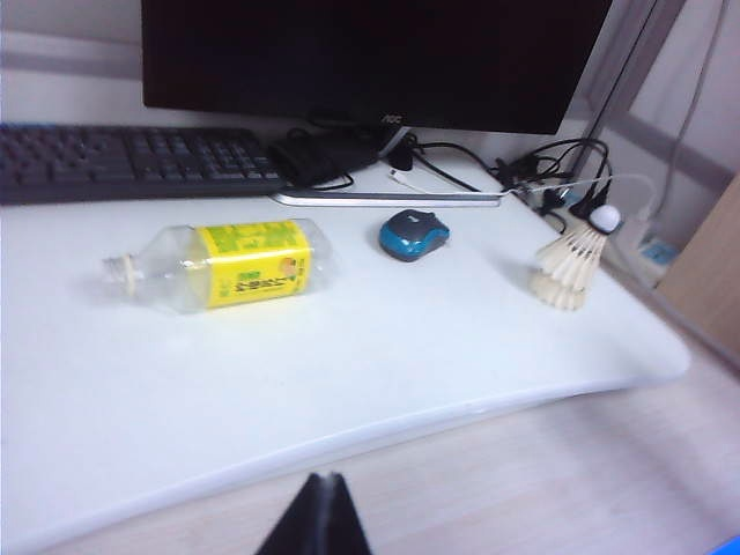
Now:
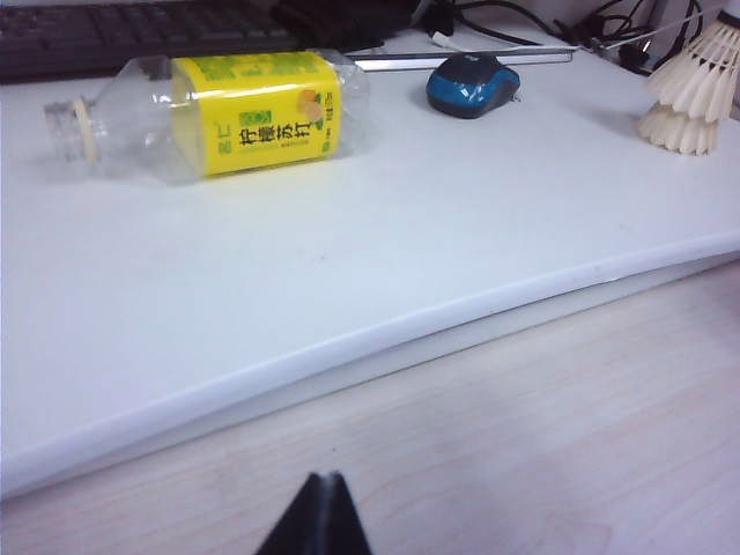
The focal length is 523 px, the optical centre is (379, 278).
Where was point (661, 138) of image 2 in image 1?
[544, 294]
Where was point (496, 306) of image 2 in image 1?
[395, 429]
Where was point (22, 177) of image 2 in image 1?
[74, 298]
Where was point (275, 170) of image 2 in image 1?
[256, 303]
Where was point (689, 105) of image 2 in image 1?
[562, 277]
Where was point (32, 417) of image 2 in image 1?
[91, 492]
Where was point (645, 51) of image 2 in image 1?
[562, 197]
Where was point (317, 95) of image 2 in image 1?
[293, 261]
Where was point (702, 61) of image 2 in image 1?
[574, 248]
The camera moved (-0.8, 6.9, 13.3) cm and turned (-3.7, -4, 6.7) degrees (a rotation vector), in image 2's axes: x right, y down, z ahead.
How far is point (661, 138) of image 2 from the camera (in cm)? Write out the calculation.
In image 1: (544, 294)
Lens distortion: small
With the camera's turn undone = (544, 294) rotated by (3.7, 4, -6.7) degrees = (584, 238)
Disparity in y = 238 − 138 = 100 px
Pixels from centre = 238 − 278 = -40 px
Depth = (focal length × move down − pixels from centre × move ahead) / disparity = (523 × 6.9 − (-40) × 13.3) / 100 = (3608.7 − (-532)) / 100 = 4140.7 / 100 = 41.4 cm
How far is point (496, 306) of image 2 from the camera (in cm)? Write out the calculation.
In image 1: (395, 429)
Lens distortion: small
With the camera's turn undone = (395, 429) rotated by (3.7, 4, -6.7) degrees = (446, 389)
Disparity in y = 389 − 306 = 83 px
Pixels from centre = 389 − 278 = 111 px
Depth = (focal length × move down − pixels from centre × move ahead) / disparity = (523 × 6.9 − 111 × 13.3) / 83 = (3608.7 − 1476.3) / 83 = 2132.4 / 83 = 25.7 cm
